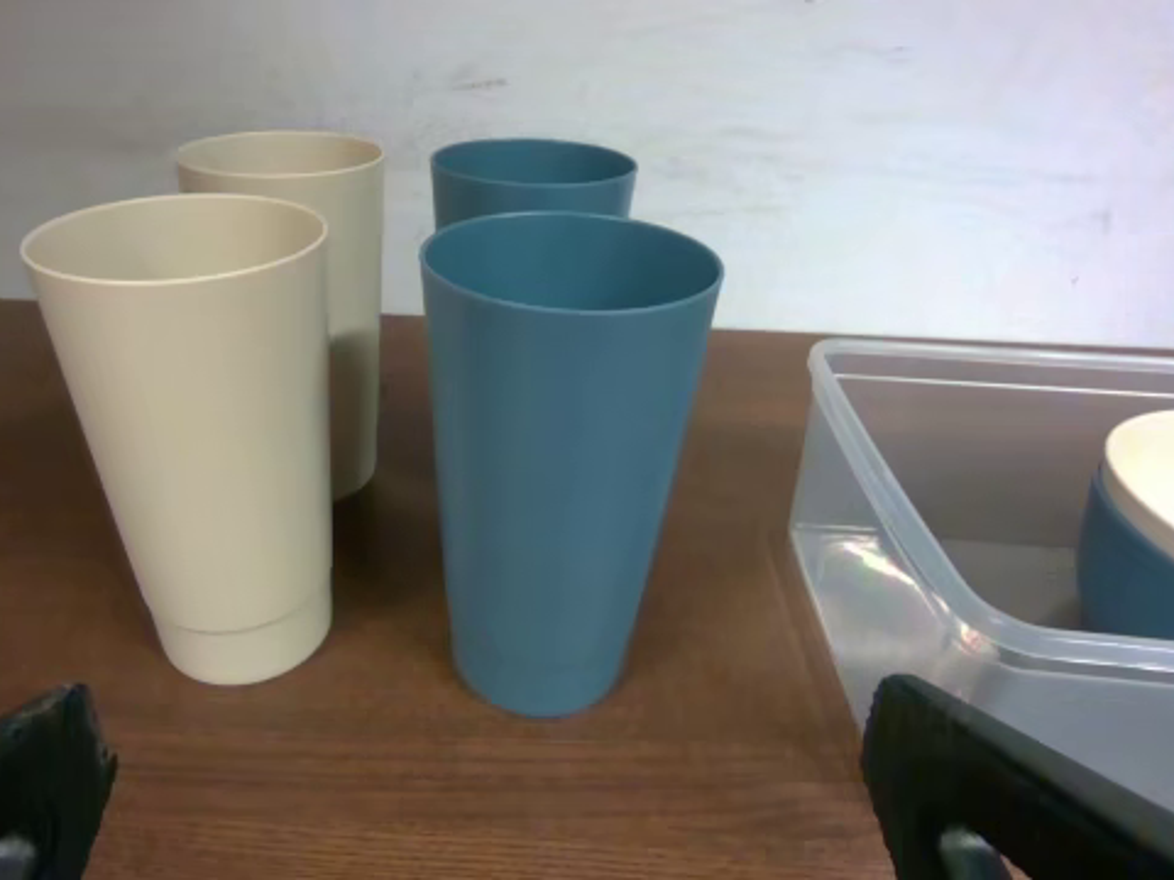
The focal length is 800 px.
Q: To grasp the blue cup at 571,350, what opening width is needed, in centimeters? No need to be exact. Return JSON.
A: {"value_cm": 7}
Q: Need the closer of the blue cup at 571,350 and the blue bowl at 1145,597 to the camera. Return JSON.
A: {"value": "blue cup"}
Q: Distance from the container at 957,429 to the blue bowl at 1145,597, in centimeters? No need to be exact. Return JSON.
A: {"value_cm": 10}
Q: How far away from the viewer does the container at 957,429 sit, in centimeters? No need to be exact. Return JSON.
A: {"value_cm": 36}
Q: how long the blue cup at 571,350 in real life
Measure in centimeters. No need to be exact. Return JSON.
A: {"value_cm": 18}
